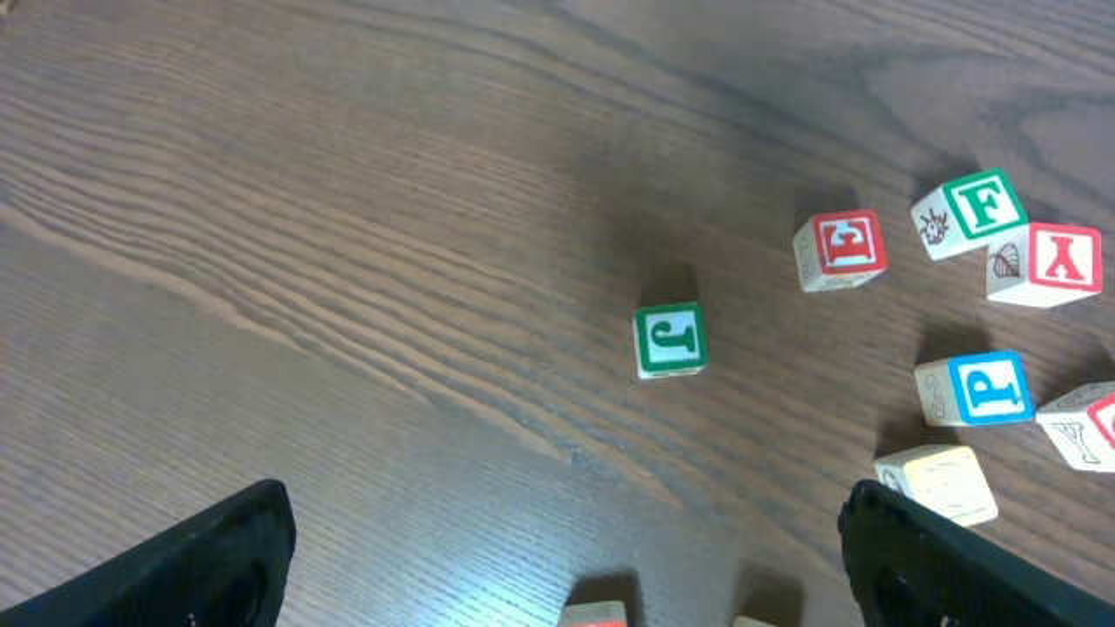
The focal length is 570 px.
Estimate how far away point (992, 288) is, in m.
0.277
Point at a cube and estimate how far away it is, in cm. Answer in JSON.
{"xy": [969, 209], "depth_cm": 26.0}
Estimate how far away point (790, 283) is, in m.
0.291
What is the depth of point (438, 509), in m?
0.283
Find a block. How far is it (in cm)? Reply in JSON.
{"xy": [838, 241], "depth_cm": 26.2}
